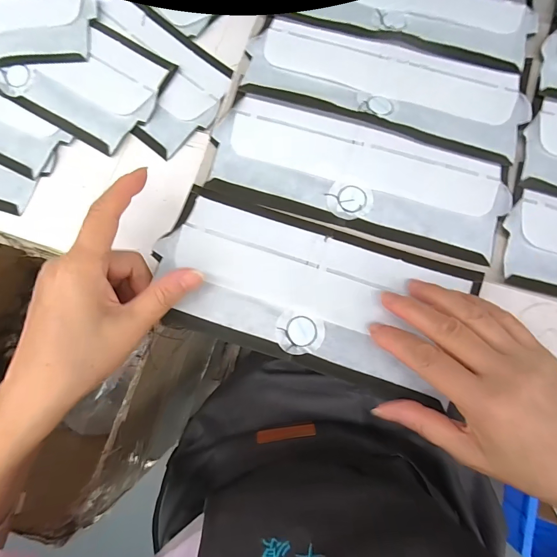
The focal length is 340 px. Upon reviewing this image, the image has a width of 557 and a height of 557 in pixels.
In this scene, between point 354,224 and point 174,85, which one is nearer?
point 354,224

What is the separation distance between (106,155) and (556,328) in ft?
1.299

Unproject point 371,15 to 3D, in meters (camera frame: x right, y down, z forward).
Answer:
(0.081, -0.230, 0.299)

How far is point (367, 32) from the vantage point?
0.980ft

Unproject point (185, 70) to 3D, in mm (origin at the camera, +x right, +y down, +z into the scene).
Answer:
(-88, -196, 323)

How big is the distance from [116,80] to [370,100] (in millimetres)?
232

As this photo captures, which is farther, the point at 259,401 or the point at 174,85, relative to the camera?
the point at 259,401

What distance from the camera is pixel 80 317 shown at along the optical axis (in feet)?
0.670

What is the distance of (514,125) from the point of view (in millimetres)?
284

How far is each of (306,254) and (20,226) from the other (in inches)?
9.90

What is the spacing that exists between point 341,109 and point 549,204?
0.599 feet

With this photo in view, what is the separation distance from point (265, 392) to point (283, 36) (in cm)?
38.5

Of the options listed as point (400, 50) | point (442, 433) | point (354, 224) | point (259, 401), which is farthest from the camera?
point (259, 401)

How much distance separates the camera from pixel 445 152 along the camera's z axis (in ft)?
0.921

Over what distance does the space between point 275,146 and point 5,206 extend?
0.782 feet

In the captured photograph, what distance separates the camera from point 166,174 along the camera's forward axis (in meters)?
0.309

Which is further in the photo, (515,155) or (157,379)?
(157,379)

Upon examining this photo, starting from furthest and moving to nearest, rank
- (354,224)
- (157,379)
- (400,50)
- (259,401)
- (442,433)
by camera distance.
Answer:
(259,401) → (157,379) → (400,50) → (354,224) → (442,433)

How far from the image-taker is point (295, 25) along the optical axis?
30.1cm

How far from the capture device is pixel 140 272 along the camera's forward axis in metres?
0.252

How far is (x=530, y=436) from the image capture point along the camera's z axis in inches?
7.56

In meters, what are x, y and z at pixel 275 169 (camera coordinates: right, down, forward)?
(-0.003, -0.089, 0.279)

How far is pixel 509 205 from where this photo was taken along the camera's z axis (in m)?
0.269
